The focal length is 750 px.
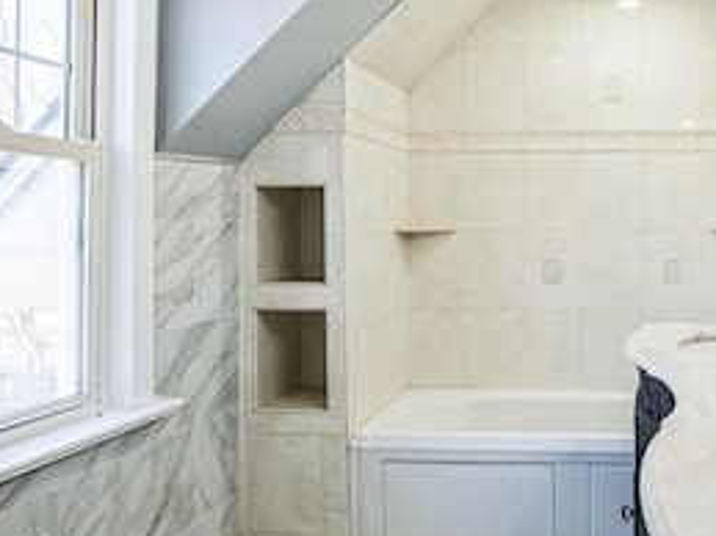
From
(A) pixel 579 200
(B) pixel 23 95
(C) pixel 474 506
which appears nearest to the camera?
(B) pixel 23 95

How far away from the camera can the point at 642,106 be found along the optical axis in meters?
3.24

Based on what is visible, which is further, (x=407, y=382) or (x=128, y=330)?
(x=407, y=382)

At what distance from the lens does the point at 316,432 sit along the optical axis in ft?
9.40

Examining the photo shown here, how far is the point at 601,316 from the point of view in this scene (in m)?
3.34

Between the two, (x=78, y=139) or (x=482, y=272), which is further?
(x=482, y=272)

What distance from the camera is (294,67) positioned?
259 centimetres

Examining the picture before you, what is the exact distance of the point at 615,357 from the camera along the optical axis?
3.34 metres

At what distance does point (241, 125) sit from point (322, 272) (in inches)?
29.7

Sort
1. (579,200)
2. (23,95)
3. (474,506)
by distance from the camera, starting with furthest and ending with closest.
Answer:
(579,200) → (474,506) → (23,95)

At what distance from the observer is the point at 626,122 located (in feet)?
10.7

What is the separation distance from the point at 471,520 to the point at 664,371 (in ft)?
4.60

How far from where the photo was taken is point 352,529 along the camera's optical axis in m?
2.85

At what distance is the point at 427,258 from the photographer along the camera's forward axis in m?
3.56

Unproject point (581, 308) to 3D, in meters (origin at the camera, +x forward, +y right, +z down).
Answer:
(3.36, 1.05, 0.19)

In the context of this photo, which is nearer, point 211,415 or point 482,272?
point 211,415

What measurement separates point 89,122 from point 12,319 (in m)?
0.59

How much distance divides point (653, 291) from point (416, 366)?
1.17 metres

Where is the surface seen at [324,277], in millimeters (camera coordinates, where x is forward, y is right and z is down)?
(3073, -96, 31)

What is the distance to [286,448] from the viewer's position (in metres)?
2.90

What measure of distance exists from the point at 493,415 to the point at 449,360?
1.19 ft

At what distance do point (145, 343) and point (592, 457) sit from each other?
1.51 meters

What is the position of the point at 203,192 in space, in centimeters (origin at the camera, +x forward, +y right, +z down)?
(270, -48, -26)
